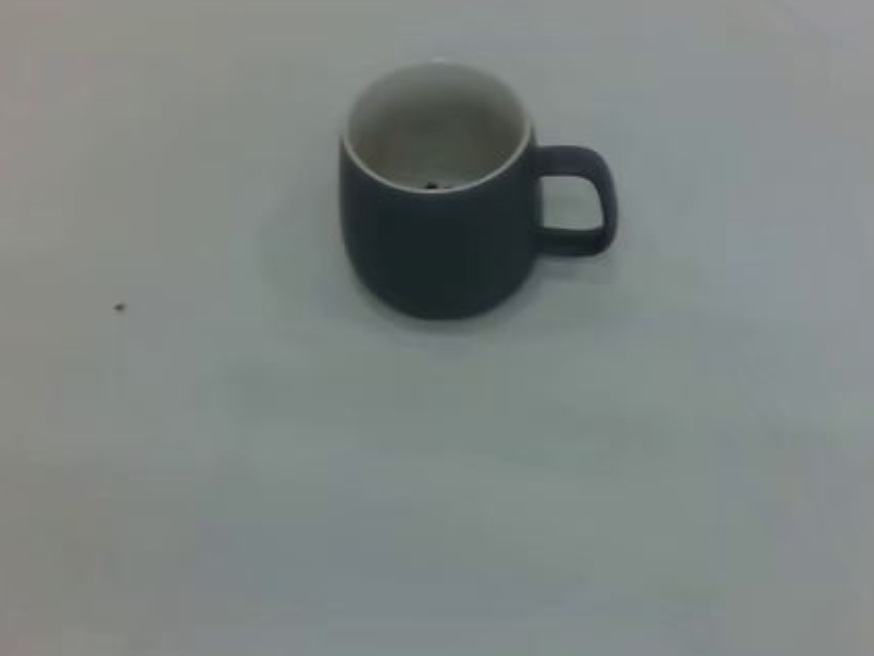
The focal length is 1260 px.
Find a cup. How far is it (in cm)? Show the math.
Position in the image: (445, 231)
Opposite edges: (403, 69), (516, 286)
Apparent size = √((516 - 403)² + (286 - 69)²) = 245 px
Physical size ≈ 11.1 cm
Depth = focal length · physical size / apparent size = 1260 · 11.1 / 245 = 57.1 cm
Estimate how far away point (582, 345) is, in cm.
57.9
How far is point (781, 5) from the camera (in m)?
0.693
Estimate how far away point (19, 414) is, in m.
0.572
